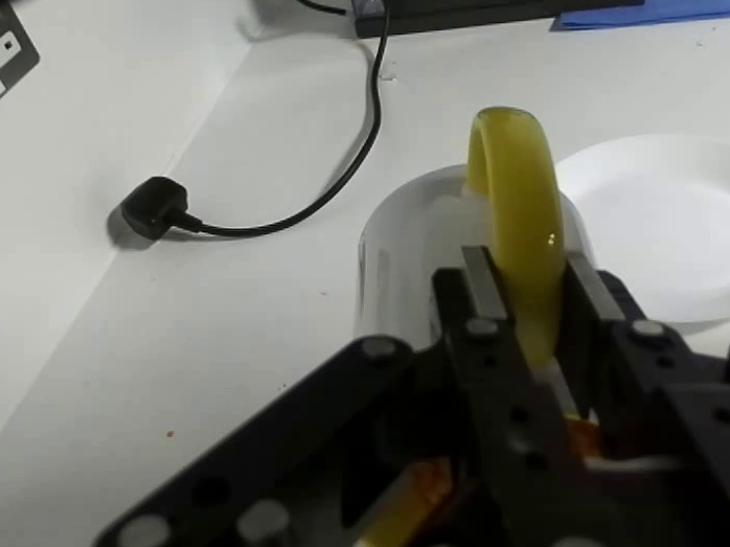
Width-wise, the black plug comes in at 5.1 cm.
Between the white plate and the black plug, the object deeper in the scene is the black plug.
